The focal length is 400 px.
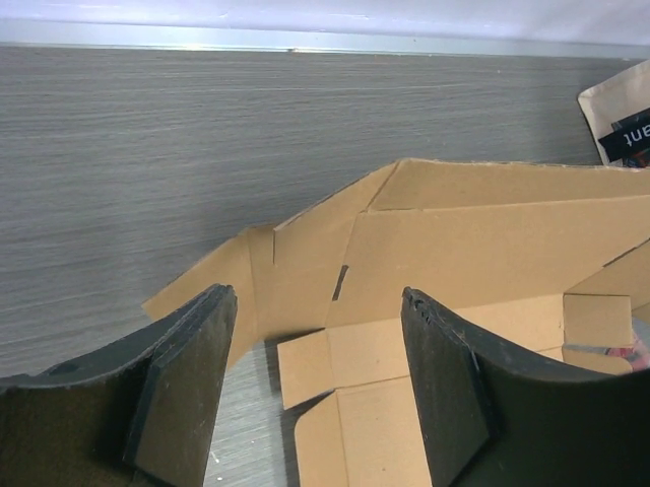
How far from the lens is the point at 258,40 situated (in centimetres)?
40.5

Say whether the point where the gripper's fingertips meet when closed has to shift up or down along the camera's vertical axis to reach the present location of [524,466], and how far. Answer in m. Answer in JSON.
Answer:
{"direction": "down", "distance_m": 0.018}

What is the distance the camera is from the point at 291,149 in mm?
395

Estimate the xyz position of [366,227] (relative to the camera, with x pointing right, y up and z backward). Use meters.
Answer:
(0.023, 0.010, -0.228)

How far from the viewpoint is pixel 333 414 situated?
1.199 feet

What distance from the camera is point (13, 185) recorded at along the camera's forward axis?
311mm

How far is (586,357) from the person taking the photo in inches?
17.69

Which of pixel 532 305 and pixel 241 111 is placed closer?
pixel 241 111

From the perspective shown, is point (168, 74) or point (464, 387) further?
point (168, 74)

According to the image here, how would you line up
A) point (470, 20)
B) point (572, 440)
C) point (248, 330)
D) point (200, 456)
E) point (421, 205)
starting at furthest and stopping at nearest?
1. point (470, 20)
2. point (248, 330)
3. point (421, 205)
4. point (200, 456)
5. point (572, 440)

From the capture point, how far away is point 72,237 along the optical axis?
31.8 centimetres

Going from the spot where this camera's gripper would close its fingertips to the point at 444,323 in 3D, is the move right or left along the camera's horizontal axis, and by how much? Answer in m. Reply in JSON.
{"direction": "right", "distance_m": 0.034}

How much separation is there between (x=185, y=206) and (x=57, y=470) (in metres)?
0.316

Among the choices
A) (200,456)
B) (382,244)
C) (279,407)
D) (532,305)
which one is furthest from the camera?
(532,305)

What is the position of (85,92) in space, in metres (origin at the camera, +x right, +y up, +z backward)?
(-0.207, 0.132, -0.339)

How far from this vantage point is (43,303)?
30.4 cm

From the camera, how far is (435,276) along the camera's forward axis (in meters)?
0.319

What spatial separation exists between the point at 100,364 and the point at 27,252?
0.986ft

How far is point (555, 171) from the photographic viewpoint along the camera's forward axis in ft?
0.699

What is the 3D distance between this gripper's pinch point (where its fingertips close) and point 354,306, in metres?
0.198

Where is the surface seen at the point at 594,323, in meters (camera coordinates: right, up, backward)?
(0.283, -0.082, -0.415)

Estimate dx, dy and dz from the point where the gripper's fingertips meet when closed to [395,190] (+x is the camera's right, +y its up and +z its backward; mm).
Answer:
(38, 46, -50)

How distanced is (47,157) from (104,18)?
14.2cm

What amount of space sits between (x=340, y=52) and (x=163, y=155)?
0.732 ft

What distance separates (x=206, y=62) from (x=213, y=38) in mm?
29

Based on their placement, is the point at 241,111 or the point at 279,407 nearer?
the point at 279,407

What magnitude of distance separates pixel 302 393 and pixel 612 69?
0.647 metres
